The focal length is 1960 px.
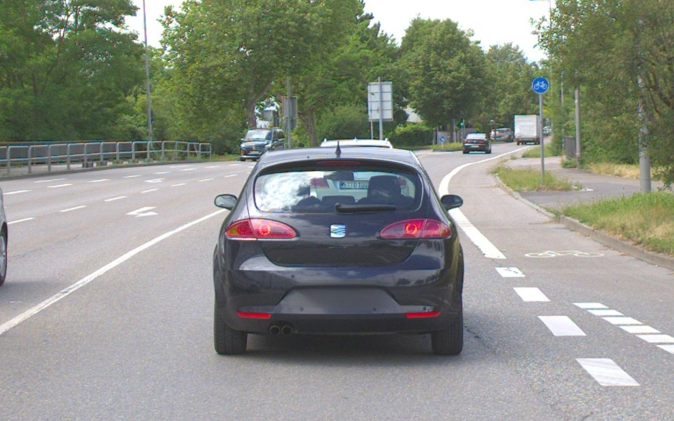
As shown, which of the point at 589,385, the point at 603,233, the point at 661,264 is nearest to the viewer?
the point at 589,385

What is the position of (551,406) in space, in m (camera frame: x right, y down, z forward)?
(1.24, 1.12, 11.29)

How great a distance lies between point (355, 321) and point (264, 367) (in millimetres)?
946

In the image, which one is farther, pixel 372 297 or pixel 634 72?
pixel 634 72

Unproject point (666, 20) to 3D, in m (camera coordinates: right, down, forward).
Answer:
(4.28, -2.45, 25.37)

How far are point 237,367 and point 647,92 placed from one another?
1372 centimetres

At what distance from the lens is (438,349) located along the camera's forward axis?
1299 cm

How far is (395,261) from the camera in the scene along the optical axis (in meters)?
12.6

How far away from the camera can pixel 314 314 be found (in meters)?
12.6

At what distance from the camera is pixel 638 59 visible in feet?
82.5

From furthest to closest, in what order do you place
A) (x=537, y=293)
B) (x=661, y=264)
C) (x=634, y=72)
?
(x=634, y=72)
(x=661, y=264)
(x=537, y=293)

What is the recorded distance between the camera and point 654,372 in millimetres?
12856

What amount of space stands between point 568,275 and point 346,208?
863 centimetres

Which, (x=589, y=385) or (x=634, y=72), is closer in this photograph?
(x=589, y=385)

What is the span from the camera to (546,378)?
12.6 metres

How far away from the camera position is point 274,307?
12553 millimetres

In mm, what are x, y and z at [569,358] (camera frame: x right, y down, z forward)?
(1624, 1028, 13703)

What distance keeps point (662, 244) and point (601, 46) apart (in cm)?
313

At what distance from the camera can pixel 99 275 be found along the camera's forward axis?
21259mm

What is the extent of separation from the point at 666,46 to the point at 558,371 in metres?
12.8

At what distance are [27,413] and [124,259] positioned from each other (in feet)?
44.5

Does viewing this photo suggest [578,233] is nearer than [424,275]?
No

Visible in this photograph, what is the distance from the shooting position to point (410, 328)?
12.5 meters
